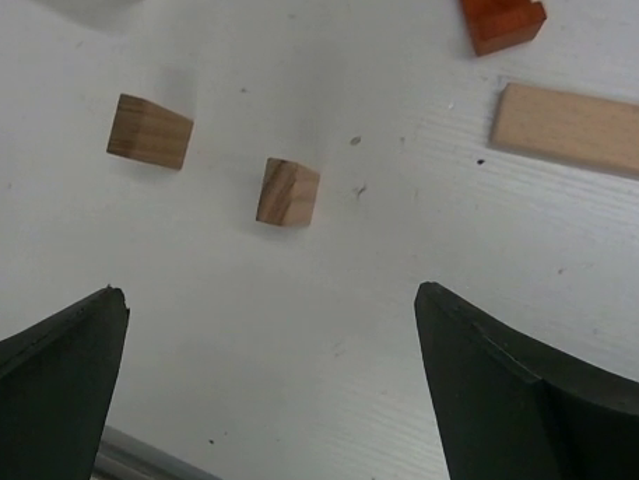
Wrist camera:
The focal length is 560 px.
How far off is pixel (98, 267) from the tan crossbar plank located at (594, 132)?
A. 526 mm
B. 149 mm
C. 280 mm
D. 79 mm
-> C.
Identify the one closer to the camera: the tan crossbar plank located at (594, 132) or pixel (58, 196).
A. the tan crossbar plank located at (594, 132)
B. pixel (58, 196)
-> A.
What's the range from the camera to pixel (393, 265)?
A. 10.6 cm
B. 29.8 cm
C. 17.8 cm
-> B.
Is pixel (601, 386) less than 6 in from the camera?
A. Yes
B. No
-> A.
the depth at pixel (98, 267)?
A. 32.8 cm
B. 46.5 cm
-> A.
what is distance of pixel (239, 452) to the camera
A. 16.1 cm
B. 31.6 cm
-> B.
